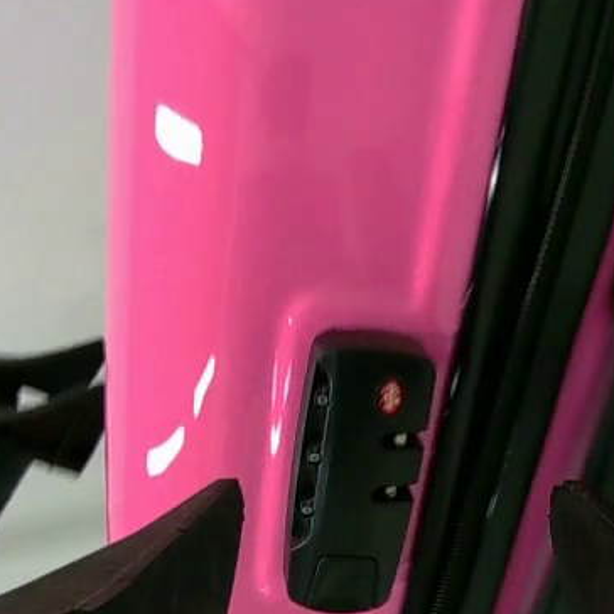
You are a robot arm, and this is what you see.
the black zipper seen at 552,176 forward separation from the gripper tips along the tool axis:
6 centimeters.
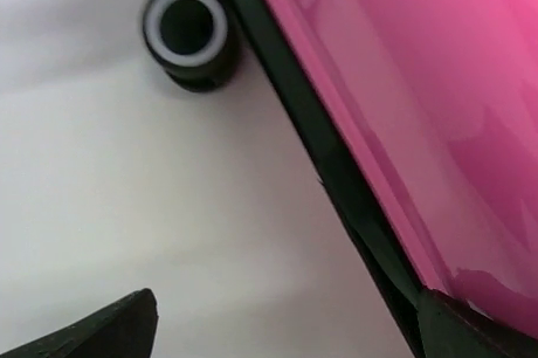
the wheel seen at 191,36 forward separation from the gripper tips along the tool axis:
19 centimeters.
